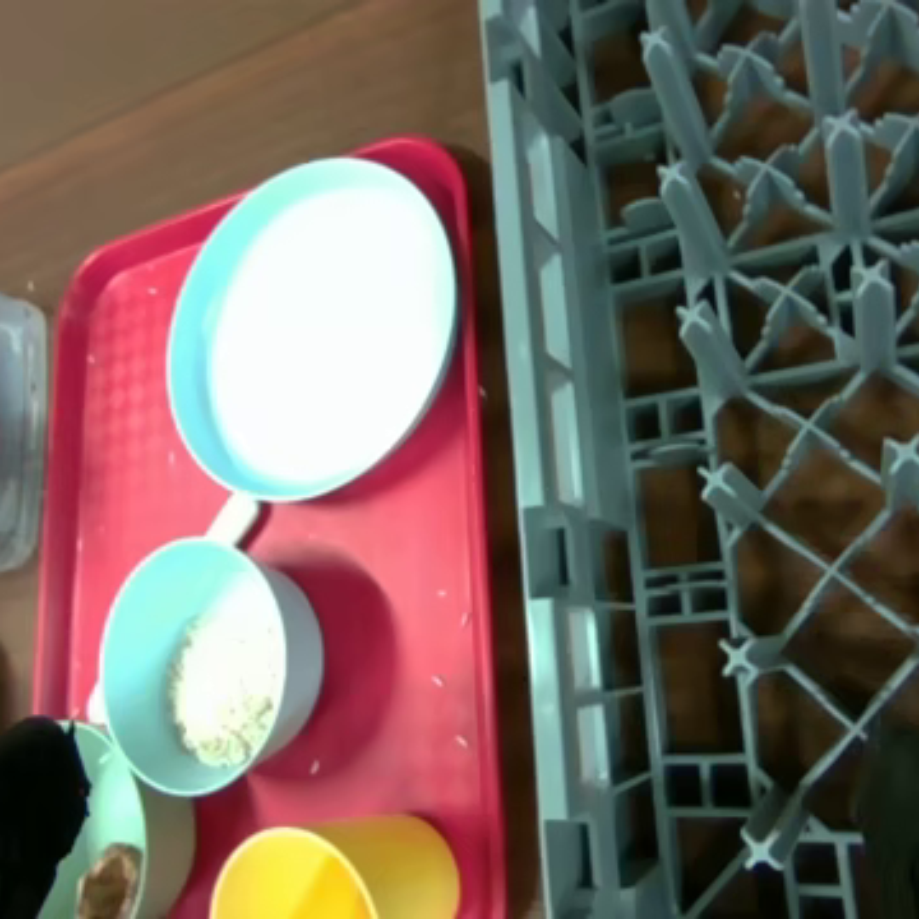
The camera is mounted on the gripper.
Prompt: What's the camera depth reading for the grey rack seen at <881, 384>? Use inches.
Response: It's about 12.2 inches away.

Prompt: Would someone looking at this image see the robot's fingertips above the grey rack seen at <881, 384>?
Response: No.

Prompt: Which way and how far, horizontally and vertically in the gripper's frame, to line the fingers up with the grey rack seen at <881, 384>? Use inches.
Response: It's 6.1 inches right and 1.3 inches down in the gripper's frame.

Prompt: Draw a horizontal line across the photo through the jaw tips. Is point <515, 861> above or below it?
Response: Point <515, 861> appears below the jaw tips in the photo.

